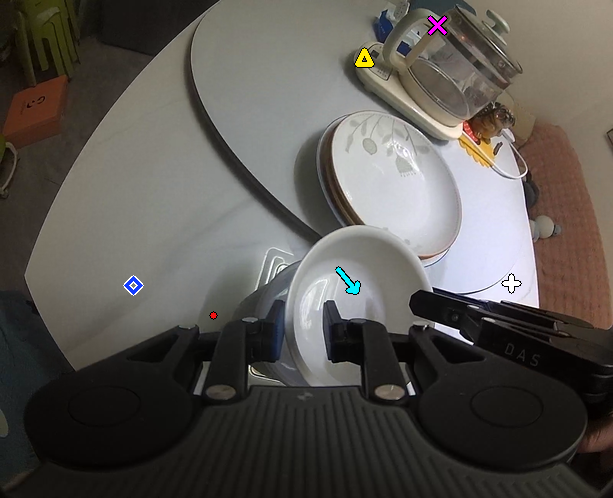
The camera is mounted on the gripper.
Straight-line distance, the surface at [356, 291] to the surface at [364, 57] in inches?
15.6 in
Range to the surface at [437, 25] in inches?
11.4 in
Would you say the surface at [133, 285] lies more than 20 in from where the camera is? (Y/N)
N
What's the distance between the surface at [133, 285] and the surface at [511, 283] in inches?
23.4 in
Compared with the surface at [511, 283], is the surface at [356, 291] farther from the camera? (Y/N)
N
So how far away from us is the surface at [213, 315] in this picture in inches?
9.8 in
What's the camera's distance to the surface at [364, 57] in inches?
15.5 in
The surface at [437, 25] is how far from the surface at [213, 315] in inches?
18.4 in
